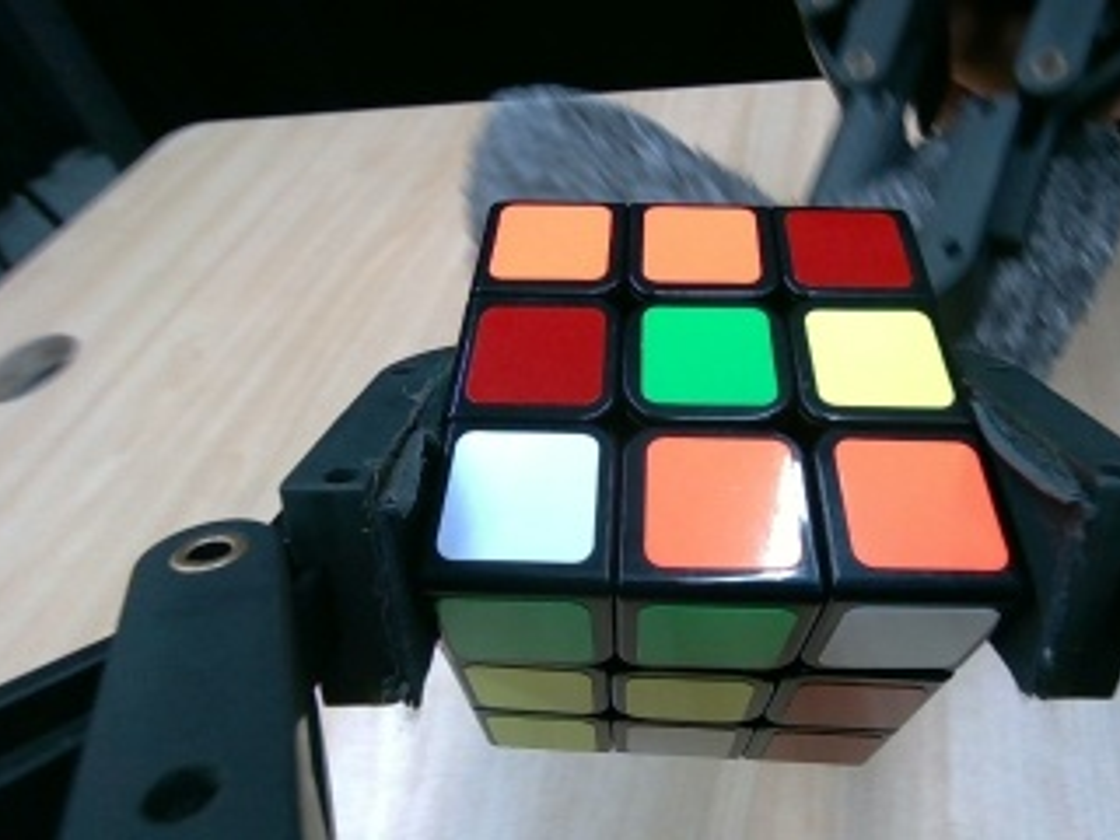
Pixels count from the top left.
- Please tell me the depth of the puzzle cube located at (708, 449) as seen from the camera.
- 8.6 cm
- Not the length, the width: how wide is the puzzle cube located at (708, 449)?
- 6.0 cm
